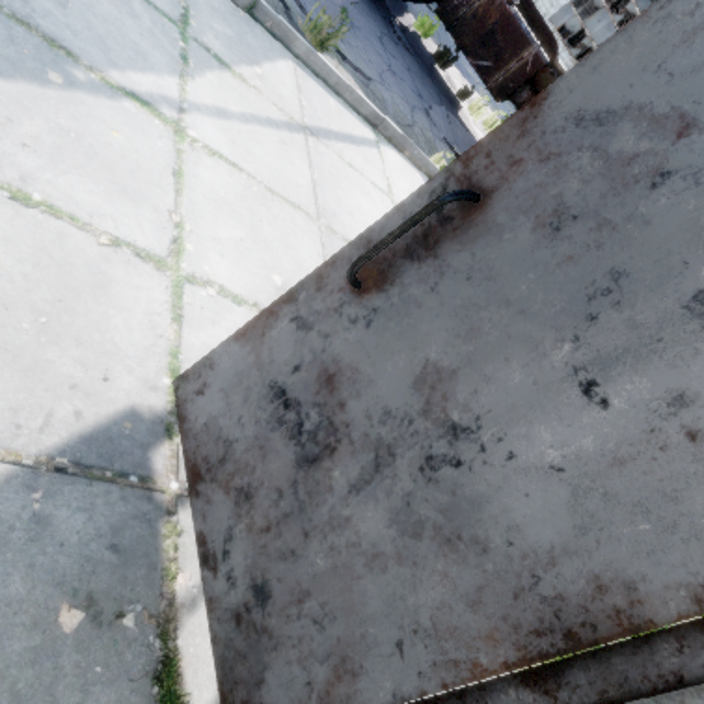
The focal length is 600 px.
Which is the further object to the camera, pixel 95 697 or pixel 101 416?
pixel 101 416

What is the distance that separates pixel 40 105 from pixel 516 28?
6.48 metres

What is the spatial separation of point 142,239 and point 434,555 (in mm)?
1890

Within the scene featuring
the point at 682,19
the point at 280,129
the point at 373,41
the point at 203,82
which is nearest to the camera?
the point at 682,19

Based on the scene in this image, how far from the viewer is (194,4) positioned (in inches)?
162

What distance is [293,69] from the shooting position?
4856 mm

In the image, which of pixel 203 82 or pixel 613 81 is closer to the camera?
pixel 613 81

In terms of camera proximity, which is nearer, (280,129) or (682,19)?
(682,19)

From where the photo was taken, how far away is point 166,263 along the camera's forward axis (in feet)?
8.68

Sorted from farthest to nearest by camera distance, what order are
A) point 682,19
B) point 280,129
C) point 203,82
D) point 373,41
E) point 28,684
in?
1. point 373,41
2. point 280,129
3. point 203,82
4. point 28,684
5. point 682,19

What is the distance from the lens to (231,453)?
6.26 ft

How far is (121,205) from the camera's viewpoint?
2625 mm

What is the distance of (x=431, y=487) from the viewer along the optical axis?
4.61 feet

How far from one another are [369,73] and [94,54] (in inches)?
160

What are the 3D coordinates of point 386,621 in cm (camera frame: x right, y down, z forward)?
(9, 64, 142)

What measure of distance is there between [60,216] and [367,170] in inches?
121

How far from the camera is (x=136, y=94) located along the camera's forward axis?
311 centimetres

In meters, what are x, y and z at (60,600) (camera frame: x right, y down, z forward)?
(-0.77, 0.67, 1.68)

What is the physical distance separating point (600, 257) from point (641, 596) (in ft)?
2.24

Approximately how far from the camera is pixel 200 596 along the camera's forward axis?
6.46ft

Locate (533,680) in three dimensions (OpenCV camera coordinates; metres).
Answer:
(0.38, 0.68, 1.19)

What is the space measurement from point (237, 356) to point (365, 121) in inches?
166

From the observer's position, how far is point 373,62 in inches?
269
